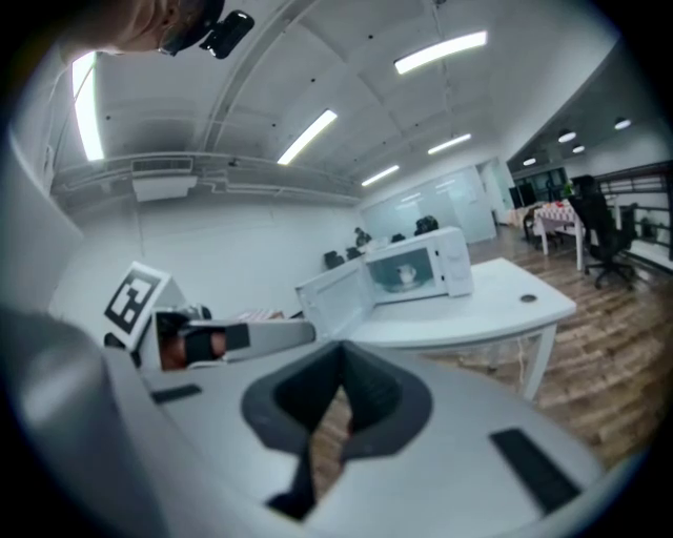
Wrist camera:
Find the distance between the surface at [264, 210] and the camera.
About 3.38 metres.
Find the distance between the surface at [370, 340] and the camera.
About 0.49 metres.
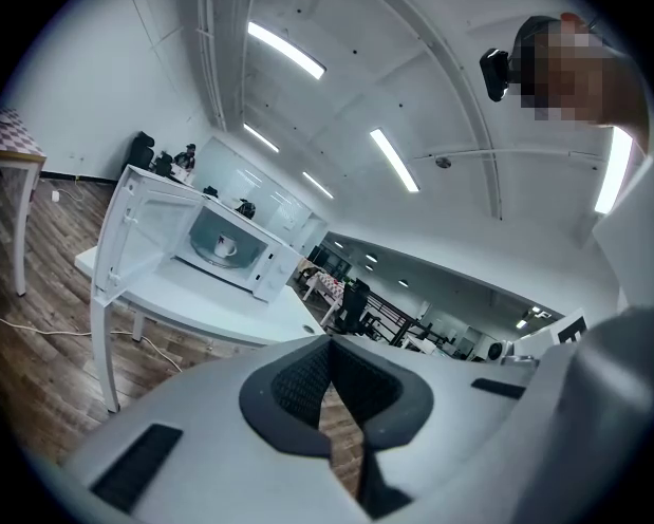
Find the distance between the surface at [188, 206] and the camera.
About 0.37 metres.
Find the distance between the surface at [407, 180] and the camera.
About 2.17 metres.
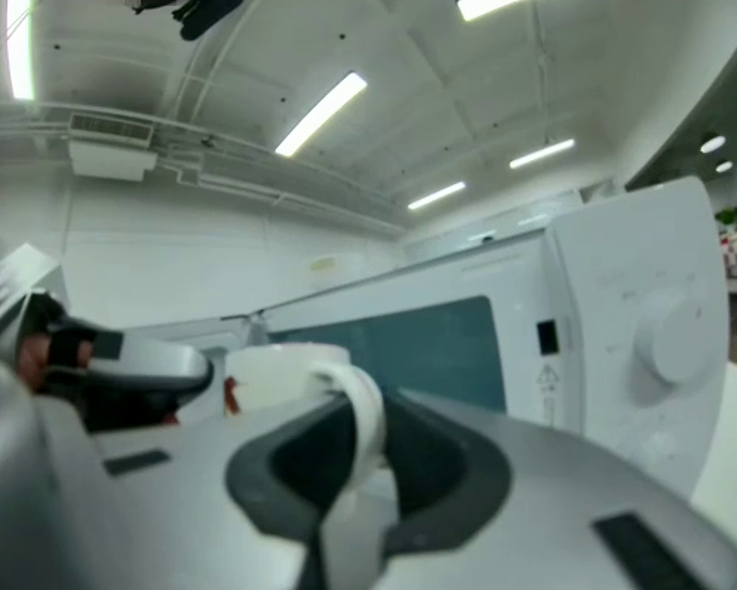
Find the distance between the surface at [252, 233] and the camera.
About 3.10 metres.
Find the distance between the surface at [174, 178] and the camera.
About 2.32 metres.
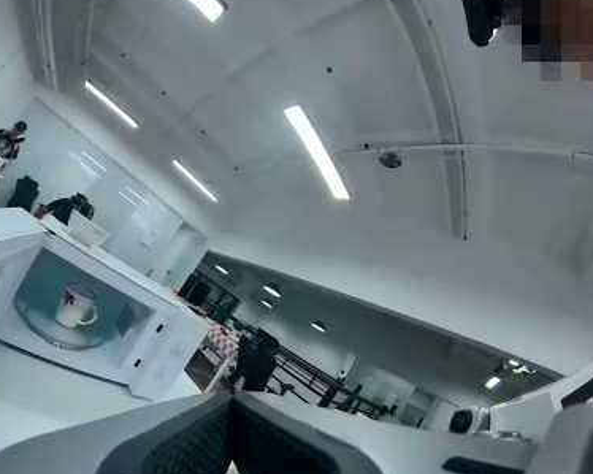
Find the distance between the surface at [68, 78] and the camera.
About 3.22 metres.
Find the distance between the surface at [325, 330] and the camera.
About 5.25 metres.
